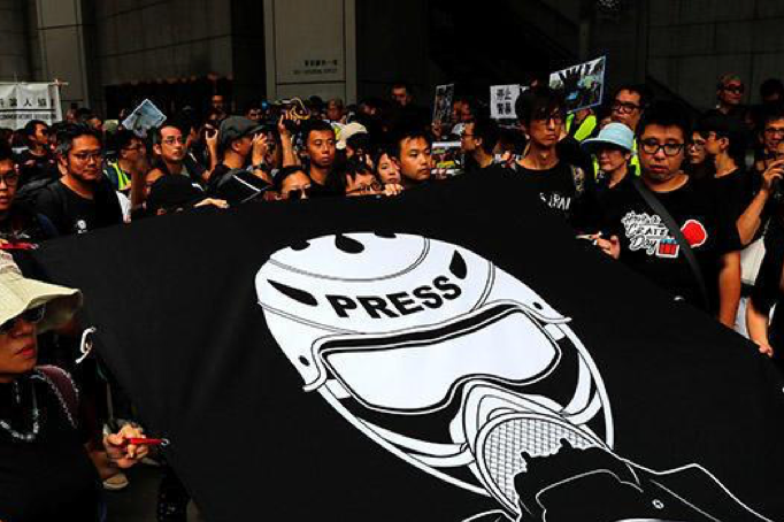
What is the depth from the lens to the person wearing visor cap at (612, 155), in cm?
437.5
